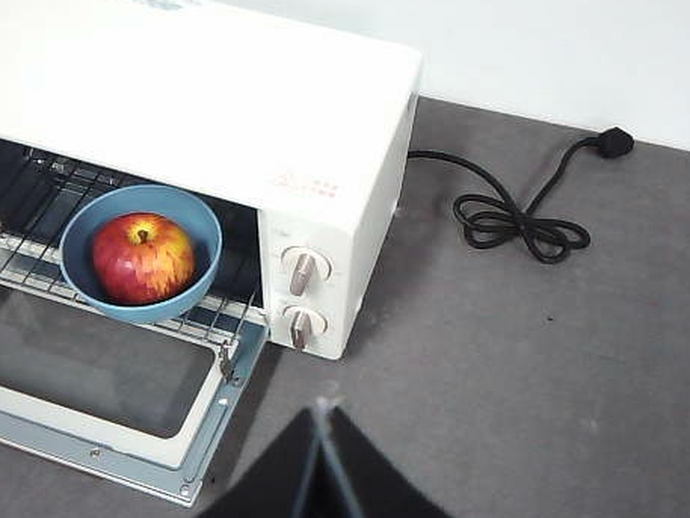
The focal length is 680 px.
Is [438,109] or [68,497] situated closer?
[68,497]

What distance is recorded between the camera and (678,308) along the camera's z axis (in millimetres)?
684

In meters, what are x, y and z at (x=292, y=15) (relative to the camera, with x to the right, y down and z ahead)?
(-0.063, -0.286, 0.817)

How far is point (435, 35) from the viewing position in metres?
0.794

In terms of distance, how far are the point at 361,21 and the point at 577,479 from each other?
0.542 metres

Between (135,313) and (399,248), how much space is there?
1.018ft

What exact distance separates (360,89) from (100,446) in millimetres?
339

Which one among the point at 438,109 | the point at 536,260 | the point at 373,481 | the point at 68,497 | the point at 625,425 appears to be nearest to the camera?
the point at 373,481

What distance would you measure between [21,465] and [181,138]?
0.295m

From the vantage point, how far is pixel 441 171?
78.2 centimetres

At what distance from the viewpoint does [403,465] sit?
0.561 meters

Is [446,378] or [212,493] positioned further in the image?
[446,378]

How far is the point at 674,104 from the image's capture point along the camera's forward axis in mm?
793

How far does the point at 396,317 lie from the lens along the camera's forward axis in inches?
25.71

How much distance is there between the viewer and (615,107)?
81.3 cm

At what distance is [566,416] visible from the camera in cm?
60.1

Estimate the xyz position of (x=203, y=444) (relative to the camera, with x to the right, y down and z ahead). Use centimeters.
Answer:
(-10.9, 14.3, 51.5)

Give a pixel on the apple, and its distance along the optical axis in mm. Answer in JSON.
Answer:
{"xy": [142, 255], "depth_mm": 492}
